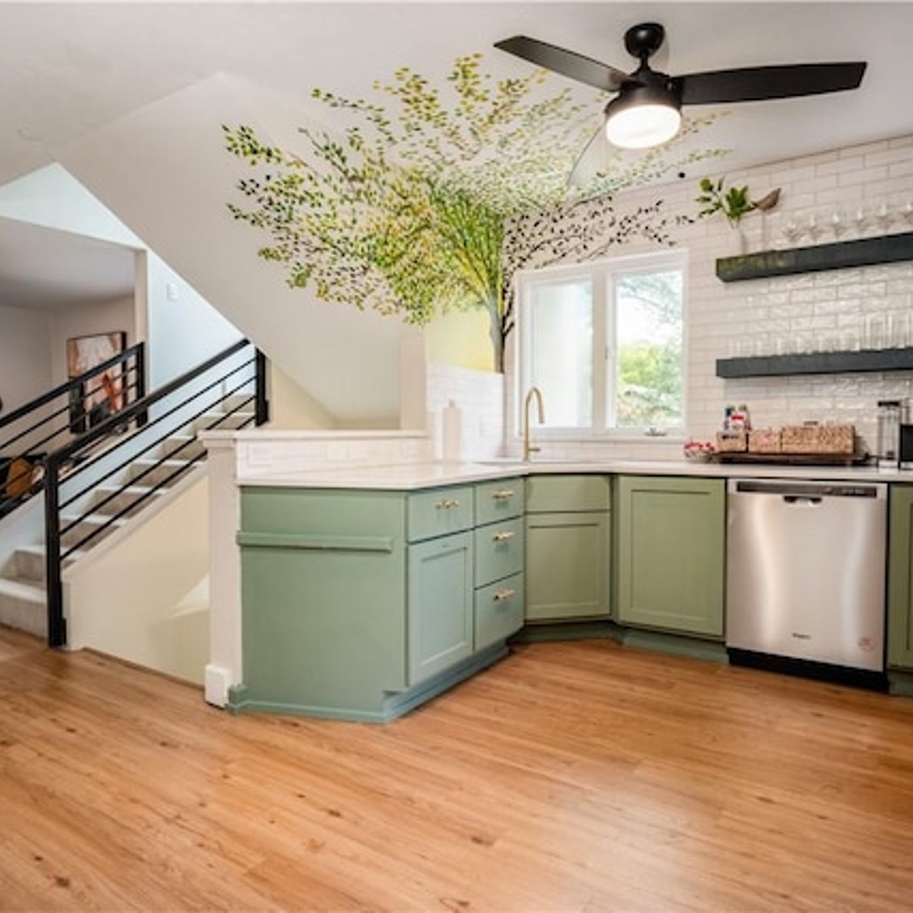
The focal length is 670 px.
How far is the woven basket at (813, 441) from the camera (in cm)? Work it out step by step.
Endpoints: (780, 439), (855, 439)
True span ≈ 35.5 cm
Span in the image = 855 - 780 = 75 px
Distance from the camera = focal length · true span / span in the image = 670 · 35.5 / 75 = 317.1 cm
